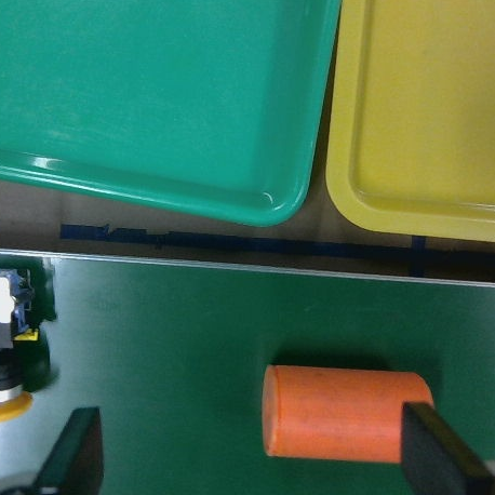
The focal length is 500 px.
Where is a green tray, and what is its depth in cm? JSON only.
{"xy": [166, 92], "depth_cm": 33.9}
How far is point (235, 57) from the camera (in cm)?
33.7
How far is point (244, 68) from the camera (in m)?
0.337
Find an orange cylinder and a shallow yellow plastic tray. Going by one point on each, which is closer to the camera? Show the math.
Orange cylinder: at (339, 414), depth ≈ 25.4 cm
Shallow yellow plastic tray: at (442, 137), depth ≈ 34.1 cm
Compare the depths: 25.4 < 34.1
Answer: orange cylinder
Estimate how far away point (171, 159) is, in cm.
34.1
